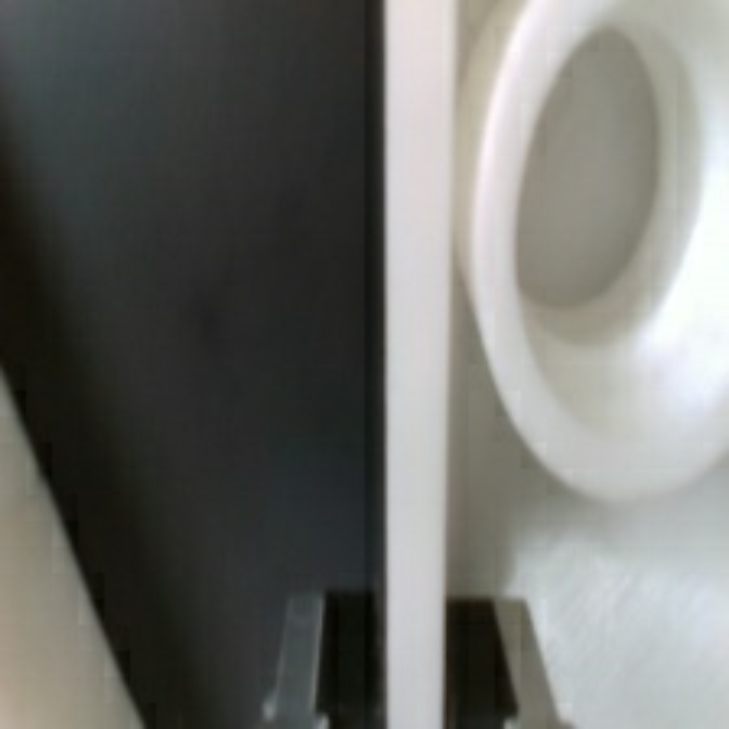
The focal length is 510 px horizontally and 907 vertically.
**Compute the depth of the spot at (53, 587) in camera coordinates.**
4.5 inches

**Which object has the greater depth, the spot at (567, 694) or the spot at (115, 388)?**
the spot at (115, 388)

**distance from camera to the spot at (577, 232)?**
3.0 inches

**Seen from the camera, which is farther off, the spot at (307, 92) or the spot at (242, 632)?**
the spot at (242, 632)

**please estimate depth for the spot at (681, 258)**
2.8 inches

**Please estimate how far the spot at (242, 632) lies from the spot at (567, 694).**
2.8 inches

